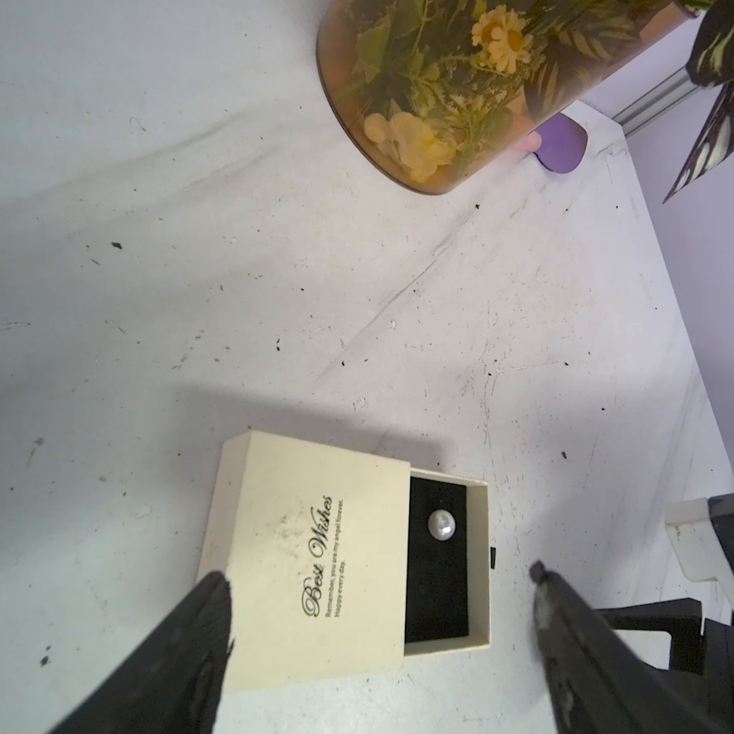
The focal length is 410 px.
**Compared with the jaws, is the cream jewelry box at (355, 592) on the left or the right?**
left

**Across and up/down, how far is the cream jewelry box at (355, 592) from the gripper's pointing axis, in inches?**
left by 0.5; down by 2.5

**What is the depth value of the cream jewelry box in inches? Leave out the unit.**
6.5

